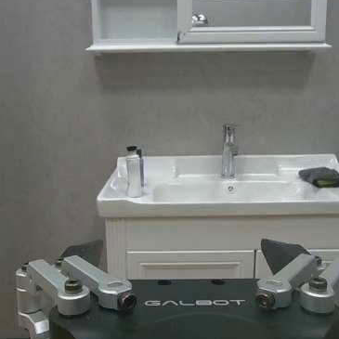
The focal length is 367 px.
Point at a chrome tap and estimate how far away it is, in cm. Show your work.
Location: (230, 150)
Endpoints: (228, 178), (231, 126)
Size in the image = sqrt((231 - 228)^2 + (178 - 126)^2) = 52 px
True size ≈ 18.4 cm
Distance = focal length * true size / size in the image = 367 * 18.4 / 52 = 129.9 cm
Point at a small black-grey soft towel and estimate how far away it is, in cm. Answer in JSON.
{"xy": [325, 177], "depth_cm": 114.5}
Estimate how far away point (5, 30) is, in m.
1.272
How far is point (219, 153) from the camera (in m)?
1.350
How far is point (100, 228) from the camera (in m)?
1.408
